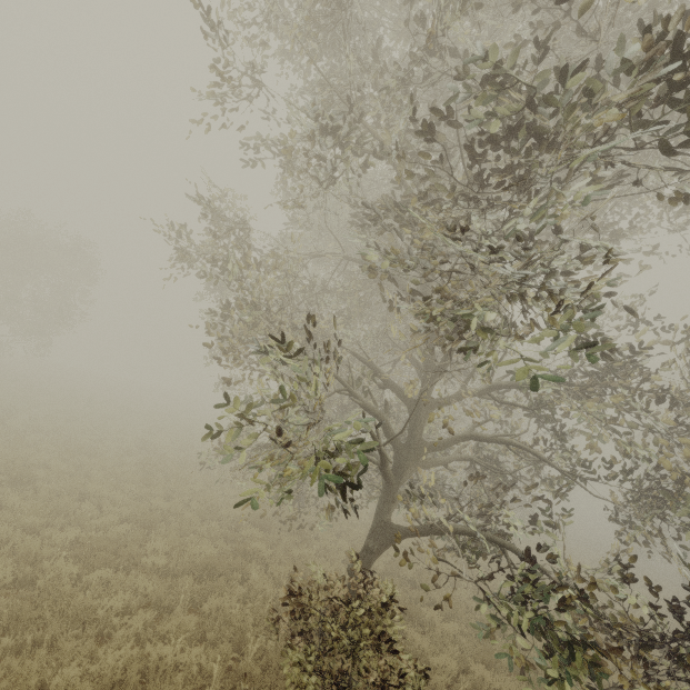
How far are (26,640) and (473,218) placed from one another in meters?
8.87

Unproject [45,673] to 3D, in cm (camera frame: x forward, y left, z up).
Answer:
(493, 407, -446)

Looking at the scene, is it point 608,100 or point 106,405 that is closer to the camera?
point 608,100

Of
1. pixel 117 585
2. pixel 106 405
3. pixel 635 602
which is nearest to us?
pixel 635 602

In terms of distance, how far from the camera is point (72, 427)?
17.5 m

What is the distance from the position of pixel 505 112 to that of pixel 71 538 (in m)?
11.1

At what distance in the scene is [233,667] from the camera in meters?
5.64

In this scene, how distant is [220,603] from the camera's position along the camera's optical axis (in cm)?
705

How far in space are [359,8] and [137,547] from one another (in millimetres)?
12919

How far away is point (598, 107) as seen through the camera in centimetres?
274

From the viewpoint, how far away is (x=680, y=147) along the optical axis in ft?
9.40

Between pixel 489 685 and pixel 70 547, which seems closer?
pixel 489 685

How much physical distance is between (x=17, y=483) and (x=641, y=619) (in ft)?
48.1

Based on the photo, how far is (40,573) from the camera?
6.78m

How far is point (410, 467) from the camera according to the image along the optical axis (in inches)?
329

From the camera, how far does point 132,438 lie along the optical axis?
20097 millimetres

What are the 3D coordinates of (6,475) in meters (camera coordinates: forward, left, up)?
(10.61, 9.94, -3.81)

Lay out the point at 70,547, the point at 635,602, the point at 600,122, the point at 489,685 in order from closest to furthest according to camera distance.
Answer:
the point at 600,122 < the point at 635,602 < the point at 489,685 < the point at 70,547

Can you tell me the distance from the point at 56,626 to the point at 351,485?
593 centimetres

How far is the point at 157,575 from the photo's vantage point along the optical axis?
818 cm

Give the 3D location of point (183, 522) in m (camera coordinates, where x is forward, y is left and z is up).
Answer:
(10.68, 4.77, -5.27)

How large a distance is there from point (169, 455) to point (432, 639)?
14352 mm

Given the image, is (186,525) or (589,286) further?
(186,525)
